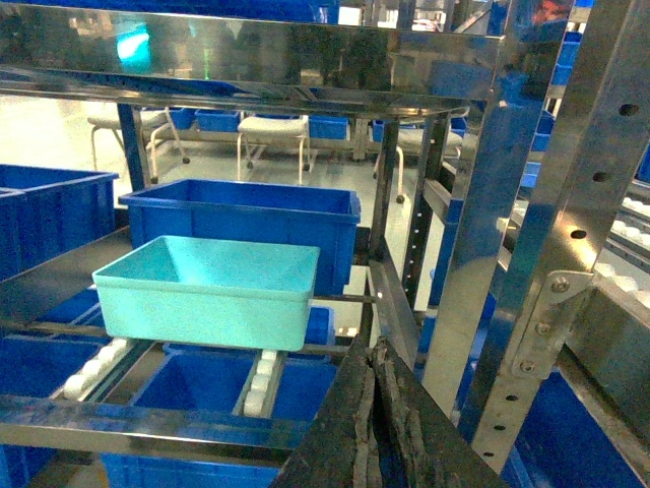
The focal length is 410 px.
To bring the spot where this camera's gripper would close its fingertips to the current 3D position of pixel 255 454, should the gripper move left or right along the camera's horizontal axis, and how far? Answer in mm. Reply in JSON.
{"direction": "left", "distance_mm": 95}

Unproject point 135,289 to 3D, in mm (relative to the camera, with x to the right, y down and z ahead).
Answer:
(-287, 54, 593)

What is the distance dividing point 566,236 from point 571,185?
0.145 feet

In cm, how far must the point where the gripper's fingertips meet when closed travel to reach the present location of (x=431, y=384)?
30.2

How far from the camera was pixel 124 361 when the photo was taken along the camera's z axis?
0.610 metres

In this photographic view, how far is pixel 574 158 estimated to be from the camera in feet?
0.990

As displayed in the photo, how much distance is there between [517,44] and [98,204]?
3.607 ft

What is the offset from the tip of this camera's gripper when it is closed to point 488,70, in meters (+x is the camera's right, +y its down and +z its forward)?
(0.087, -0.136, 0.152)

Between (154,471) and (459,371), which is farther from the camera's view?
(154,471)

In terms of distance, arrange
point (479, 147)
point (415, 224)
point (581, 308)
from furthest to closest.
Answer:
point (415, 224) → point (581, 308) → point (479, 147)

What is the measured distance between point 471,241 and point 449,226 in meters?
0.028

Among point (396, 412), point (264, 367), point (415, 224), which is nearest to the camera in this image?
point (396, 412)

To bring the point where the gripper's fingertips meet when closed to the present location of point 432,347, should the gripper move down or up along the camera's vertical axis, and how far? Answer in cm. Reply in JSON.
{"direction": "down", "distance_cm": 6.0}

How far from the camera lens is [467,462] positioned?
0.209 ft

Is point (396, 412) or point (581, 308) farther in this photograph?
point (581, 308)

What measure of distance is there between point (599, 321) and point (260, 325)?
42.6 cm

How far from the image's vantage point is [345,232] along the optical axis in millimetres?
819

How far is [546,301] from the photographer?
1.193ft

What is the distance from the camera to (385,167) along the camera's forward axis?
102.5 centimetres

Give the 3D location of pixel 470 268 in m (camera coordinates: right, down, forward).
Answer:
(0.107, 0.013, 0.318)

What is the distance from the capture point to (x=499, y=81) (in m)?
0.256

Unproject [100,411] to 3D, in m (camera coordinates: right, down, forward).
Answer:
(-0.275, 0.188, 0.481)

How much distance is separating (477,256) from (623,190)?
0.396 ft

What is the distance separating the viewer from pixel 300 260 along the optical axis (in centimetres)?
81.3

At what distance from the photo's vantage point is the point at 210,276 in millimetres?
826

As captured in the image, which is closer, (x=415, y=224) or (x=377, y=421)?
(x=377, y=421)
